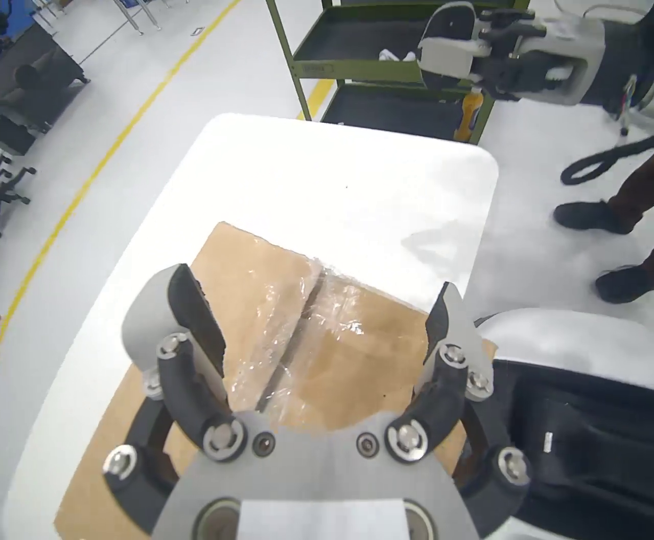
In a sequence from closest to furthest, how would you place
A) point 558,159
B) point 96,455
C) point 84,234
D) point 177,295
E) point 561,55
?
1. point 177,295
2. point 561,55
3. point 96,455
4. point 558,159
5. point 84,234

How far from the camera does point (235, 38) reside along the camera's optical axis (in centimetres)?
187.6

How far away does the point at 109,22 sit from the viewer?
2.912 m

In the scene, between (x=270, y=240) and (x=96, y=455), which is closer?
(x=96, y=455)

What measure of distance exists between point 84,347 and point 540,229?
4.673 feet

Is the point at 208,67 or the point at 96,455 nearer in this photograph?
the point at 96,455

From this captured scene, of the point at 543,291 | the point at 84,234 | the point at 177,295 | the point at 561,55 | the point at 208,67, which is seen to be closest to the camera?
the point at 177,295

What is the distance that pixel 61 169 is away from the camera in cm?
180.6

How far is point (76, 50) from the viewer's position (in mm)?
2828

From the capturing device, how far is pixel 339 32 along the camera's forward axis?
0.856 m

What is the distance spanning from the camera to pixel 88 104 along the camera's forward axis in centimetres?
209.2

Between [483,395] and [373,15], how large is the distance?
1.251 m

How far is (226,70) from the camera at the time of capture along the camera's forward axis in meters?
1.730

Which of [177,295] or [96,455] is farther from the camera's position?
[96,455]

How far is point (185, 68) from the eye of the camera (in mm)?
1882

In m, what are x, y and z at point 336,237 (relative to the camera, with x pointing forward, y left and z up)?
(0.380, -0.030, 0.054)

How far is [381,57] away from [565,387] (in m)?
1.024

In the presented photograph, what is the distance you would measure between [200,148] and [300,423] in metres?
0.574

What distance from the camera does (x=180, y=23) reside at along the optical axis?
2.262m

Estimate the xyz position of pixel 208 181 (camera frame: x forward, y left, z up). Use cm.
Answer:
(48.4, 22.0, 18.1)

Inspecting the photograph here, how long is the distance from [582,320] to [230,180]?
793 millimetres

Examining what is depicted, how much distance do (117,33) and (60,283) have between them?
341.0 centimetres

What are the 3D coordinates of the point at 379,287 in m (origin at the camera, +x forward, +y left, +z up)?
(0.340, -0.085, -0.021)
